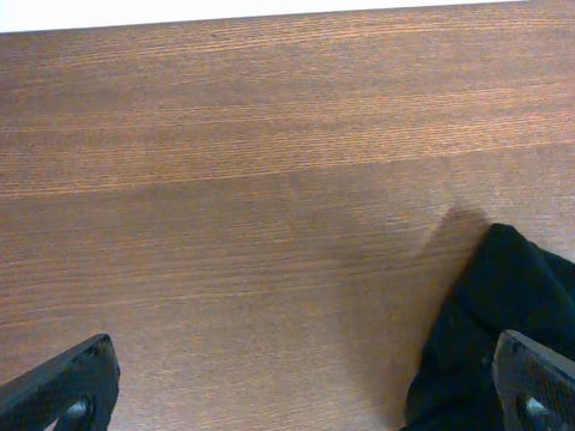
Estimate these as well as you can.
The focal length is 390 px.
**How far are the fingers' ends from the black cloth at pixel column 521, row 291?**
275 millimeters

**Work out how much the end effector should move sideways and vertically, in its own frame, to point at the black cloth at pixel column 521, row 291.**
170 millimeters to the right, 118 millimeters down

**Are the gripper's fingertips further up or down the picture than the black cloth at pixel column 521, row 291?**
down

